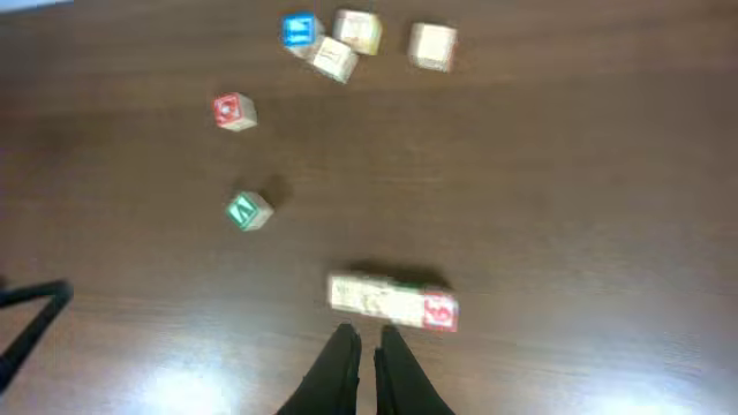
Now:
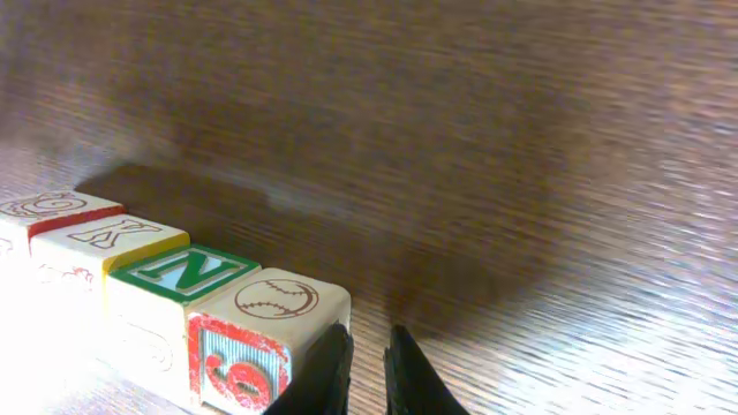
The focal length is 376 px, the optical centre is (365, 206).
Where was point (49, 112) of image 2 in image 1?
[304, 249]
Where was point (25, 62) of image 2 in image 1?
[295, 234]
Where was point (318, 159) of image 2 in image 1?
[410, 246]
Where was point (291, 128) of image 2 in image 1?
[400, 239]
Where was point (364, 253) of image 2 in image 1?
[427, 268]
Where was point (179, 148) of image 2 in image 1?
[363, 251]
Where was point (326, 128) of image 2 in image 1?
[411, 238]
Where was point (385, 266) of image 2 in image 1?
[433, 270]
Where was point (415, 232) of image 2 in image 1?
[439, 259]
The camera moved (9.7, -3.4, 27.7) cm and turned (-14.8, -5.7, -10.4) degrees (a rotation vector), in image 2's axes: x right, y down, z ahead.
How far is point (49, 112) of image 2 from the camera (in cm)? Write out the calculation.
Match in image 1: (304, 249)
Lens distortion: small
Corrected for the turn = (304, 249) rotated by (14.8, 5.7, 10.4) degrees = (344, 143)
Shift in x = 344 - 49 = 295 px
Pixels from centre = 344 - 365 = -21 px
Depth = (focal length * move right - pixels from centre * move ahead) / shift = (376 * 9.7 - (-21) * 27.7) / 295 = (3647.2 - (-581.7)) / 295 = 4228.9 / 295 = 14.3 cm
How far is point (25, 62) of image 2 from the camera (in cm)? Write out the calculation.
Match in image 1: (295, 234)
Lens distortion: small
Corrected for the turn = (295, 234) rotated by (14.8, 5.7, 10.4) degrees = (337, 127)
Shift in x = 337 - 25 = 312 px
Pixels from centre = 337 - 365 = -28 px
Depth = (focal length * move right - pixels from centre * move ahead) / shift = (376 * 9.7 - (-28) * 27.7) / 312 = (3647.2 - (-775.6)) / 312 = 4422.8 / 312 = 14.2 cm
